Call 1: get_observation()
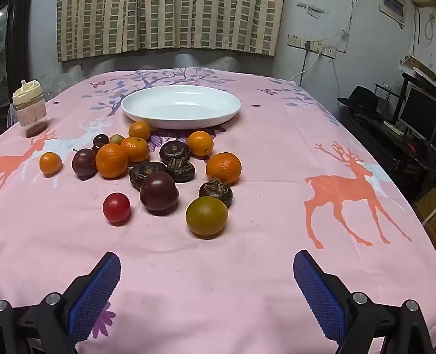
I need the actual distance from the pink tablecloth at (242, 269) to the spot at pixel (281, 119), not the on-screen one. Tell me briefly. Around 384 mm.
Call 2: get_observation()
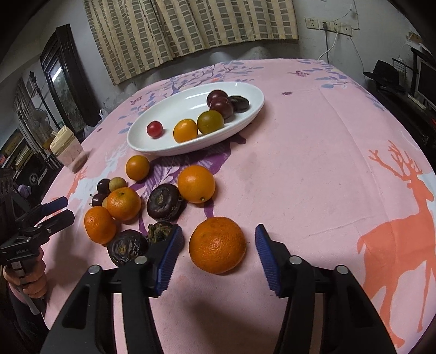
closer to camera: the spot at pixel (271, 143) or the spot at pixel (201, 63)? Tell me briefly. The spot at pixel (271, 143) is the nearer one.
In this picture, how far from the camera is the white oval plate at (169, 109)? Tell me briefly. That's 350 mm.
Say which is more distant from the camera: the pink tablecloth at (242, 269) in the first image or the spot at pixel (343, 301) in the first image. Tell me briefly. It's the pink tablecloth at (242, 269) in the first image.
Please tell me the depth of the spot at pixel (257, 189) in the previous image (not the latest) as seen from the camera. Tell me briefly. Estimated at 265 mm.
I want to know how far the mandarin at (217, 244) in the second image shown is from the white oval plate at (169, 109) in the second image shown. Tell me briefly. Best guess: 345 mm.
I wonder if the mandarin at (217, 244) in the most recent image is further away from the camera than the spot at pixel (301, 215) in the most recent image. Nope
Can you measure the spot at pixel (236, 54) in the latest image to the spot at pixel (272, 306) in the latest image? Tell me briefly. approx 1215 mm
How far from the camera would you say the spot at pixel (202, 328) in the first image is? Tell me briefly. I'd say 120 mm.
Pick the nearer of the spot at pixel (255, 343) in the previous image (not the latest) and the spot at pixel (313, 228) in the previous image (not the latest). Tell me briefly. The spot at pixel (255, 343) in the previous image (not the latest) is closest.
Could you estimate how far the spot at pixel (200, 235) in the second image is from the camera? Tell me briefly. Estimated at 116 mm.
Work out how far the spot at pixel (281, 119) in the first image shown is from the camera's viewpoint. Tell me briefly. Around 467 mm.
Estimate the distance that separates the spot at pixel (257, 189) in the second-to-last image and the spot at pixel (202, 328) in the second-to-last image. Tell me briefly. Roughly 180 mm.
